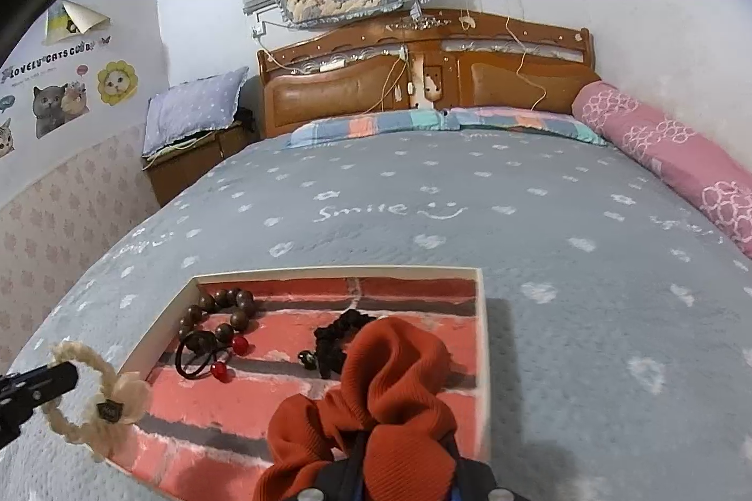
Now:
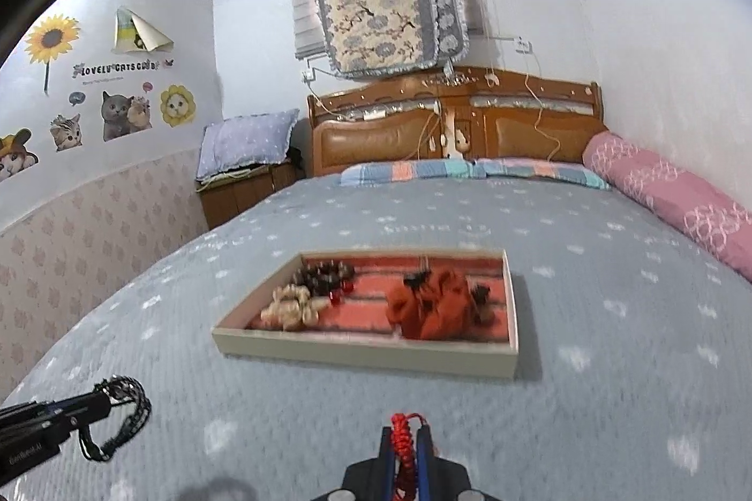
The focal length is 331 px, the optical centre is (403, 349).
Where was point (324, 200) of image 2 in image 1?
[267, 170]
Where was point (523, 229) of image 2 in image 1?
[506, 207]
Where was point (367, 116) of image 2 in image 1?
[323, 67]
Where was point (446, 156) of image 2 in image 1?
[414, 106]
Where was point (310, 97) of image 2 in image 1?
[261, 53]
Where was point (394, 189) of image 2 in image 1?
[348, 149]
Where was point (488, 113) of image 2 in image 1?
[463, 57]
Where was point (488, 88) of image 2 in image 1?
[463, 31]
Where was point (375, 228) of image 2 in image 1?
[310, 212]
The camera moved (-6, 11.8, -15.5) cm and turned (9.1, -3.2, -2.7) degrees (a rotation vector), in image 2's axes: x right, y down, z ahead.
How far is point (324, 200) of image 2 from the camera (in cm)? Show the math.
In image 1: (267, 170)
Lens distortion: too large to triangulate
Estimated depth ≈ 111.7 cm
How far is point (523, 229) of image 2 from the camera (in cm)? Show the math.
In image 1: (506, 207)
Lens distortion: too large to triangulate
Estimated depth ≈ 65.3 cm
